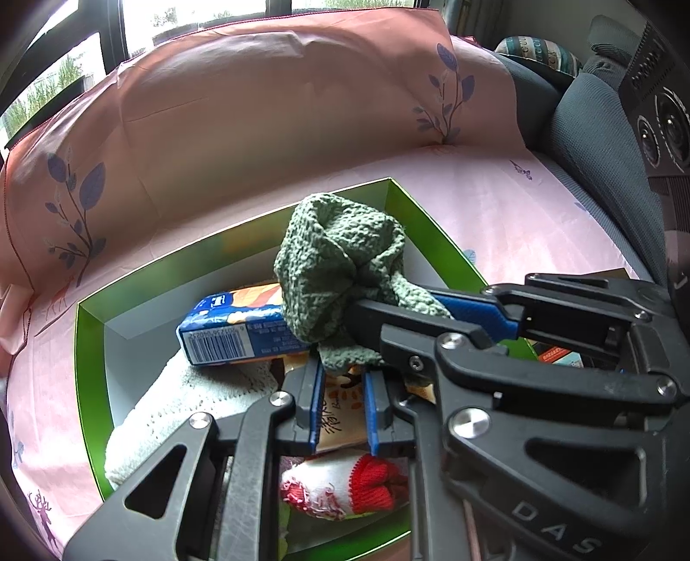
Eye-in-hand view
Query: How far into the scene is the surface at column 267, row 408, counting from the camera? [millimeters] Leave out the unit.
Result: 73
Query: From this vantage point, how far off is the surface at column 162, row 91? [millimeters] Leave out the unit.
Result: 191
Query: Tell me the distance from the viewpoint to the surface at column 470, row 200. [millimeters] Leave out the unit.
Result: 300
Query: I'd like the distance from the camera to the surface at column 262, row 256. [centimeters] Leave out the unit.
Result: 18.9
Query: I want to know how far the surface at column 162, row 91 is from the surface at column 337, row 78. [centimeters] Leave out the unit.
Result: 22.7
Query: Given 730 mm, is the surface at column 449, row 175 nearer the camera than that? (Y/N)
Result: Y
